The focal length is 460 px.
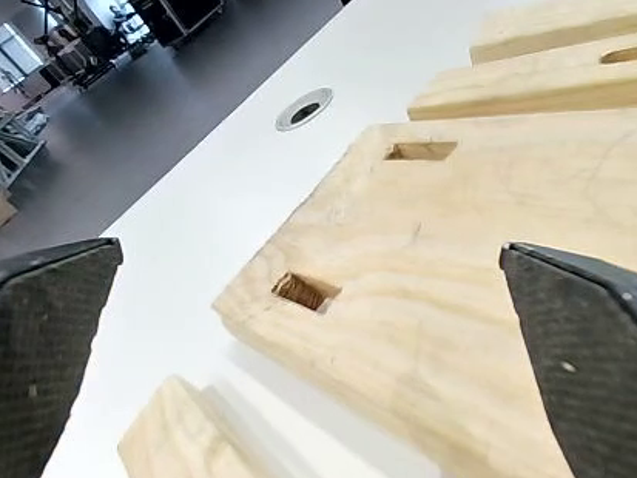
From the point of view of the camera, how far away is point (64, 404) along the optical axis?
3.03 inches

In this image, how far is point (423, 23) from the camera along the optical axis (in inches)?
15.59

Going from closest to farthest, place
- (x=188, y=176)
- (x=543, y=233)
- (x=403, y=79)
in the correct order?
(x=543, y=233), (x=403, y=79), (x=188, y=176)

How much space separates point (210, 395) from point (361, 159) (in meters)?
0.13

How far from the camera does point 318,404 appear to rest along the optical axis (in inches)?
7.01

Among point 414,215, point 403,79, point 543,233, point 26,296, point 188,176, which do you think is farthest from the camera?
point 188,176

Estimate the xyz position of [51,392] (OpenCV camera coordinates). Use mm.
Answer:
(-41, 24, 73)

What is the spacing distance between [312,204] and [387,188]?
42mm

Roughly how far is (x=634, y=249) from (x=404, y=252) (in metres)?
0.07

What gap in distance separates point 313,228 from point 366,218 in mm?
28

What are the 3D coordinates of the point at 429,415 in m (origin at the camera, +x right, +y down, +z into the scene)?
(0.029, 0.046, 0.124)

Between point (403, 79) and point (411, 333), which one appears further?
point (403, 79)

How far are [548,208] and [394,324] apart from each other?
2.47 inches

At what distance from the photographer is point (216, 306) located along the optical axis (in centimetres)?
21.2

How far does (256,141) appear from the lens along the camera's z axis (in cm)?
40.5

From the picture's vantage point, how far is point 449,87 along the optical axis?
0.825 feet

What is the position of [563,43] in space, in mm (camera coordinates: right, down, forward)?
(127, -101, 241)

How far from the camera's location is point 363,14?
1.672ft

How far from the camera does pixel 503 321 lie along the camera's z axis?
13.2 cm

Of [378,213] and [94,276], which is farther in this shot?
[378,213]

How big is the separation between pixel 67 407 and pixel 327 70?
0.41 m

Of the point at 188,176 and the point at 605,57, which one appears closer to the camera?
the point at 605,57

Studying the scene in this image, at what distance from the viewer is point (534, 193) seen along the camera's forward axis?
15.9cm
